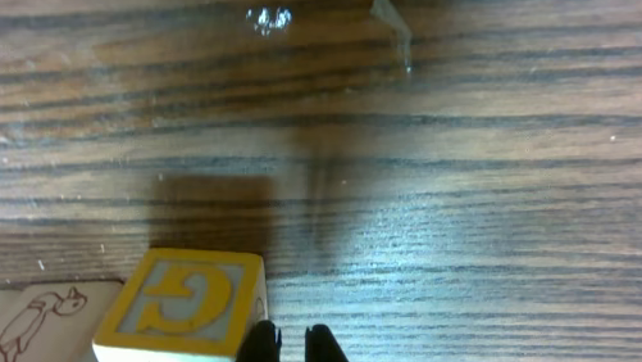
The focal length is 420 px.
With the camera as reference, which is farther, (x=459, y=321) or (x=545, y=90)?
(x=459, y=321)

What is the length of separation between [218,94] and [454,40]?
4.5cm

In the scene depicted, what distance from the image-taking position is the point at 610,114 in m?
0.08

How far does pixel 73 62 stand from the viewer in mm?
80

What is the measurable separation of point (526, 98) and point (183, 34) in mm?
65

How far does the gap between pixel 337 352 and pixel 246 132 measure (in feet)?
0.15

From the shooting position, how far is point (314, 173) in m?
0.09

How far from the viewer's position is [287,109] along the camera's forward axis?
8.3cm

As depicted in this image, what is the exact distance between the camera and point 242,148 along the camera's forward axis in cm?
8.8

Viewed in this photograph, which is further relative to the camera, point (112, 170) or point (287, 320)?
point (287, 320)

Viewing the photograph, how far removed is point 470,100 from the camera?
0.264ft

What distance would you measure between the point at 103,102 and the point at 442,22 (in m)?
0.07

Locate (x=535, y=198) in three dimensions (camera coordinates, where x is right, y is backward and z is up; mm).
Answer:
(46, -91, -4)

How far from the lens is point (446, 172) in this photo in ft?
0.29

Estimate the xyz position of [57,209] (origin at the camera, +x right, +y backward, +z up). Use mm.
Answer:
(-64, -98, -7)

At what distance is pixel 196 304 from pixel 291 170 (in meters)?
0.04

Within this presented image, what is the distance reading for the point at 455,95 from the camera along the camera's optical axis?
3.15 inches

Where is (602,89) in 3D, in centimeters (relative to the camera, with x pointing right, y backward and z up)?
(5.2, -7.8, 1.7)

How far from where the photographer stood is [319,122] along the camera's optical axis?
3.31 inches

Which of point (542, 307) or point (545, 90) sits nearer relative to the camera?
point (545, 90)

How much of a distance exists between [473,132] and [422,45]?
0.81 inches
